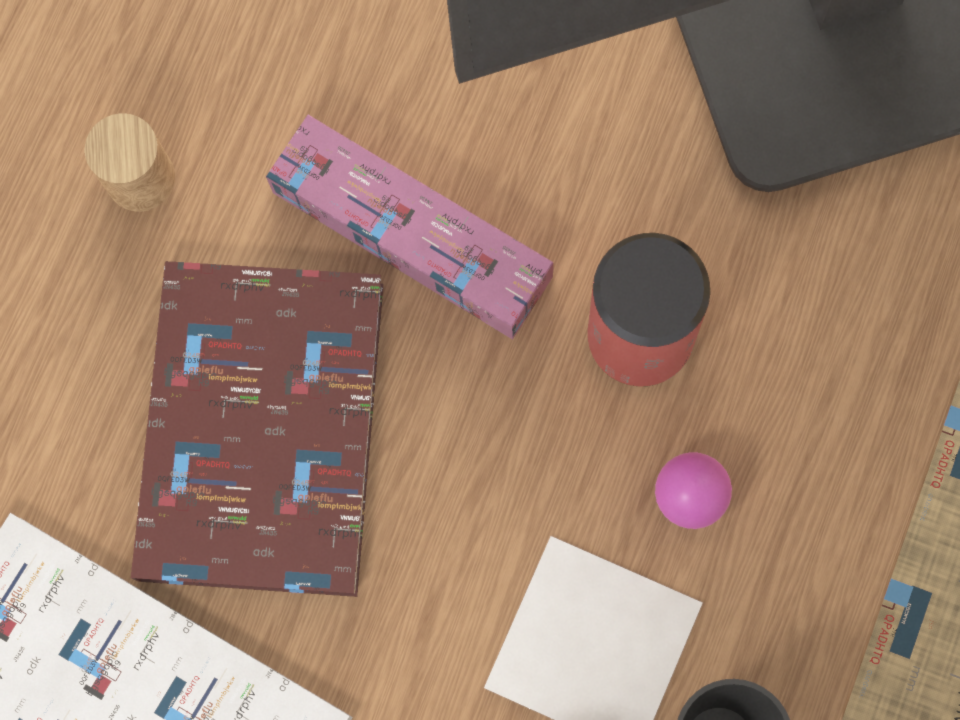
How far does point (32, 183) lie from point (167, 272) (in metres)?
0.12

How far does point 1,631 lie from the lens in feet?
3.83

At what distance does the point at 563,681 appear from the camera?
1.17 metres

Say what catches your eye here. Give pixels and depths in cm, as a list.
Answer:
- tile (592,640): 117.6 cm
- can (647,308): 109.5 cm

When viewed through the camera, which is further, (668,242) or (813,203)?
(813,203)

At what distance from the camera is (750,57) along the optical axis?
1.24 m

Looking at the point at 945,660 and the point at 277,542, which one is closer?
the point at 277,542

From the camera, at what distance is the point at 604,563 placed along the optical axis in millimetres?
1185

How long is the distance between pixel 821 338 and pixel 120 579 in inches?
17.78

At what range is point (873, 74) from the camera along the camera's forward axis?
4.061 ft

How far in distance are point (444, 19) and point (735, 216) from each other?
0.744 ft

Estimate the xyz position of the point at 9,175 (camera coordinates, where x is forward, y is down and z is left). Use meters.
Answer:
(1.250, -0.118, 0.300)

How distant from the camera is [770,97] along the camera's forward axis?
1236mm

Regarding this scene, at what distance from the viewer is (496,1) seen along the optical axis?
1009 mm

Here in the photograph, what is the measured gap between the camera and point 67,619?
1.17 metres

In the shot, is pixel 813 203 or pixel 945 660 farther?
pixel 945 660

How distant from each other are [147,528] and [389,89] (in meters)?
0.32

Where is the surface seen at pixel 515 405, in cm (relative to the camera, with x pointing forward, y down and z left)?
(121.0, 2.8, -2.2)
